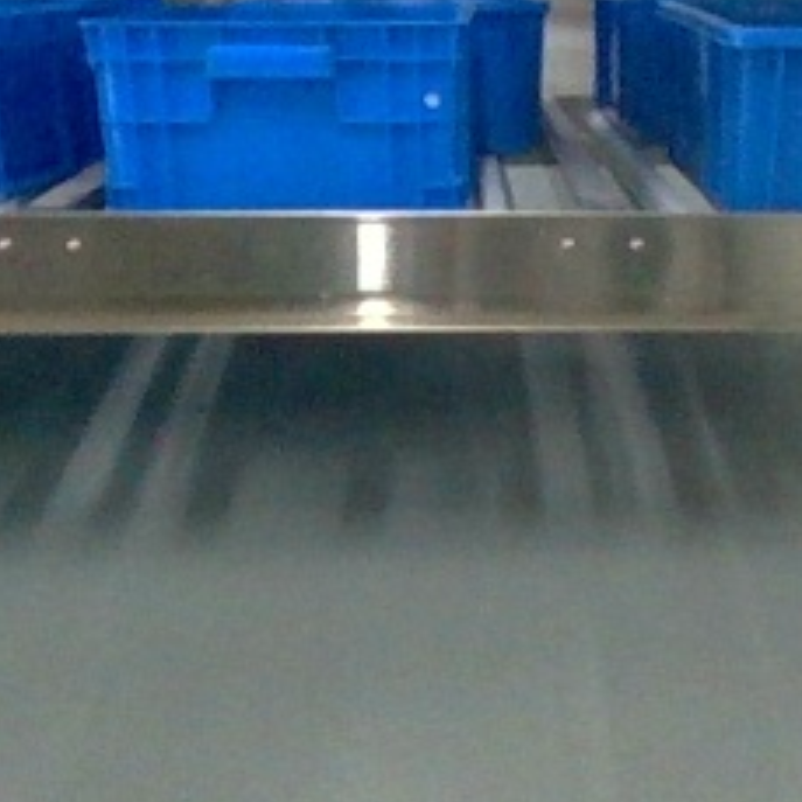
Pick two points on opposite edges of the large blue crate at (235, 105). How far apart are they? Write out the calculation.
Real size ≈ 30.3 cm
Opposite edges: (103, 105), (467, 105)
Apparent size = 467 − 103 = 364 px
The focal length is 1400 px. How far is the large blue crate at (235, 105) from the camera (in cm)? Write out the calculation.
Depth = focal length × real size / apparent size = 1400 × 30.3 / 364 = 116.5 cm
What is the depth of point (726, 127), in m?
1.19
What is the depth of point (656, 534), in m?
1.44
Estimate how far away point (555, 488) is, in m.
1.52
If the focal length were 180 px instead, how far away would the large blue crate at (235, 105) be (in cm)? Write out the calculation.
Depth = focal length × real size / apparent size = 180 × 30.3 / 364 = 15.0 cm
